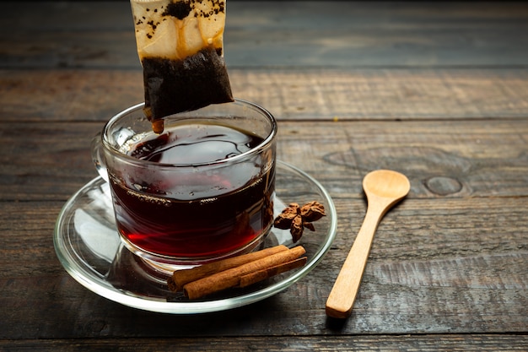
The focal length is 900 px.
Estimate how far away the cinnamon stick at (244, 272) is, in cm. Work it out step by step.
Opposite edges: (185, 294), (306, 252)
True span across the view ~ 6.3 cm
Span in the image = sqrt((306 - 185)**2 + (294 - 252)**2) = 128 px
Depth = focal length * true span / span in the image = 900 * 6.3 / 128 = 44.3 cm
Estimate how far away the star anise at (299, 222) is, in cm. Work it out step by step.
Opposite edges: (322, 204), (292, 242)
True span across the view ~ 2.6 cm
Span in the image = sqrt((322 - 292)**2 + (242 - 204)**2) = 48 px
Depth = focal length * true span / span in the image = 900 * 2.6 / 48 = 48.8 cm
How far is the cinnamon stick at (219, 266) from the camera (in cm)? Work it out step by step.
Opposite edges: (169, 289), (282, 245)
True span across the view ~ 6.1 cm
Span in the image = sqrt((282 - 169)**2 + (289 - 245)**2) = 121 px
Depth = focal length * true span / span in the image = 900 * 6.1 / 121 = 45.4 cm
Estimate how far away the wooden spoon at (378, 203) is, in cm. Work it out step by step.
Opposite edges: (397, 171), (327, 315)
True span across the view ~ 8.8 cm
Span in the image = sqrt((397 - 327)**2 + (315 - 171)**2) = 160 px
Depth = focal length * true span / span in the image = 900 * 8.8 / 160 = 49.5 cm
